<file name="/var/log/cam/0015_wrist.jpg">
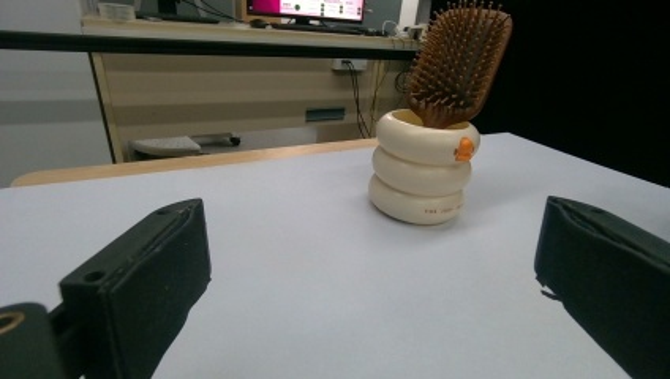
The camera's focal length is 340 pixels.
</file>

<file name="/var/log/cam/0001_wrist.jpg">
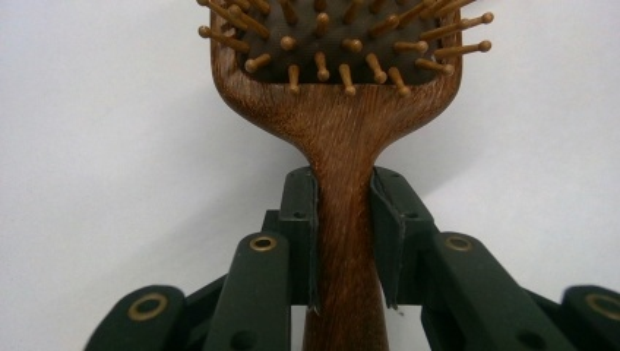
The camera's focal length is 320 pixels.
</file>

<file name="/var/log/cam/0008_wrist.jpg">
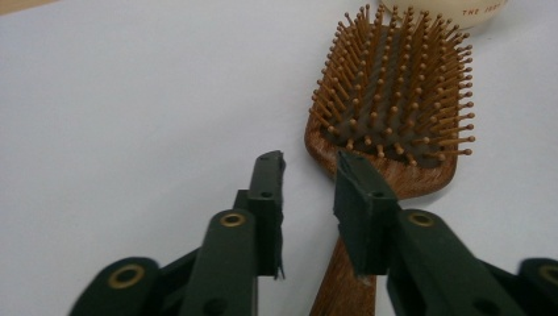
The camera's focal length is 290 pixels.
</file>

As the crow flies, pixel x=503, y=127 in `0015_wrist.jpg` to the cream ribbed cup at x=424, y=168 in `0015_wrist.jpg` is 99.8 centimeters.
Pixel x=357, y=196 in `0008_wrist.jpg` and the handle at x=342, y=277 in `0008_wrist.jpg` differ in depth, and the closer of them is pixel x=357, y=196 in `0008_wrist.jpg`.
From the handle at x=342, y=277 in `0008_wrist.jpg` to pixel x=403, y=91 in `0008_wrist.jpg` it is 11.0 centimeters.
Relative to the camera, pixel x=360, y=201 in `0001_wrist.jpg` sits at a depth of 8.6 centimeters.
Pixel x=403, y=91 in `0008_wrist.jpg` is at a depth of 16.0 centimeters.
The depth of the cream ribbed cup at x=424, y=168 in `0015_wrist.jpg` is 32.1 centimeters.
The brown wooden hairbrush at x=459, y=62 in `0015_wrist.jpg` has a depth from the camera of 33.4 centimeters.
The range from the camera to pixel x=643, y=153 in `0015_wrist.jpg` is 78.7 centimeters.
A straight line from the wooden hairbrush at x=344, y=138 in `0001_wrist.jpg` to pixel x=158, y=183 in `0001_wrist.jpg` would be 10.7 centimeters long.
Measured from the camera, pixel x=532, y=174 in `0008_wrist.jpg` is 16.0 centimeters away.
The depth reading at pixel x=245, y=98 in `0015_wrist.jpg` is 145.3 centimeters.
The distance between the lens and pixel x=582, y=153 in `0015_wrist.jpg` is 91.9 centimeters.
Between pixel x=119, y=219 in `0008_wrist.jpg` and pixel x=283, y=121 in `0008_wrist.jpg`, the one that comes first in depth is pixel x=119, y=219 in `0008_wrist.jpg`.
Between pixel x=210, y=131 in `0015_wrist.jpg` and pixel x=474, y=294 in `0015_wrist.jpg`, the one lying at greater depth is pixel x=210, y=131 in `0015_wrist.jpg`.
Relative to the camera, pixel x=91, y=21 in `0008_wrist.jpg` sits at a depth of 24.9 centimeters.
